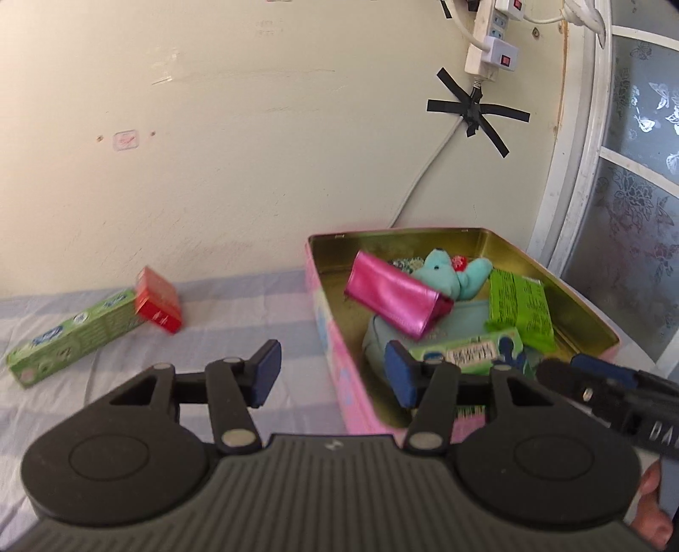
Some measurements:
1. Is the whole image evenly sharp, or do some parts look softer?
The picture is fairly clear overall, but some parts, such as the lettering on the packages, look soft.
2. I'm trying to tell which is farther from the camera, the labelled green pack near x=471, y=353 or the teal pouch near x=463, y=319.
The teal pouch.
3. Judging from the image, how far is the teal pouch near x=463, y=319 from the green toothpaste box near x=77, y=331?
43.3 centimeters.
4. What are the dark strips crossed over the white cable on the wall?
Black tape
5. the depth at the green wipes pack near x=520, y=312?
29.1 centimeters.
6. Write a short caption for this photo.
Gripper facing a cluttered tabletop
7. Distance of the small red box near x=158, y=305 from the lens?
31.4 centimeters.
